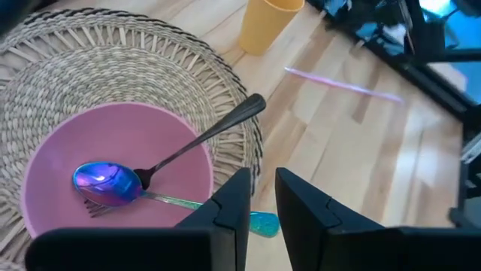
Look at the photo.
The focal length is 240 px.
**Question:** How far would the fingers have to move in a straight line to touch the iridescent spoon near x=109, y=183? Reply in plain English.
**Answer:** I'd put it at 19.1 centimeters.

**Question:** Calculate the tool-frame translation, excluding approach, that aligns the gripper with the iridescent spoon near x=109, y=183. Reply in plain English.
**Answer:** Go 14.1 centimeters left and 6.7 centimeters down.

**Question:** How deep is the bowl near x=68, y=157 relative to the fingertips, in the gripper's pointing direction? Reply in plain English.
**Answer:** 11.0 centimeters from the fingertips.

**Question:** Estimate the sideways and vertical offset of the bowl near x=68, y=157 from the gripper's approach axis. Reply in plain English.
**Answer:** It's 17.5 centimeters left and 4.0 centimeters down in the gripper's frame.

